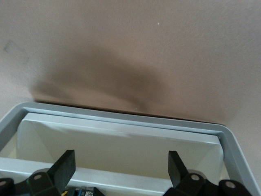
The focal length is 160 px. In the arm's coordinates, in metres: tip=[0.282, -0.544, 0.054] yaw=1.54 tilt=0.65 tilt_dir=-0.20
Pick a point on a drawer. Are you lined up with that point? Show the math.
Drawer: at (122, 143)
Going straight down, the gripper lands at: (128, 125)
Error right in the image ≈ -0.007 m
Error up in the image ≈ -0.029 m
Image right, in the arm's axes = (cos(yaw), sin(yaw)) = (cos(1.54), sin(1.54)) = (0.031, 1.000)
Image up, in the arm's axes = (-sin(yaw), cos(yaw)) = (-1.000, 0.031)
Move = error right * image right + error up * image up = -0.007 * (0.031, 1.000) + (-0.029) * (-1.000, 0.031) = (0.029, -0.008) m
Target = tip + move = (0.282, -0.544) + (0.029, -0.008) = (0.311, -0.552) m
Distance to move = sqrt(0.029^2 + (-0.008)^2) = 0.030 m
Lined up (within 0.02 m)? 0.030 >= 0.02, so no
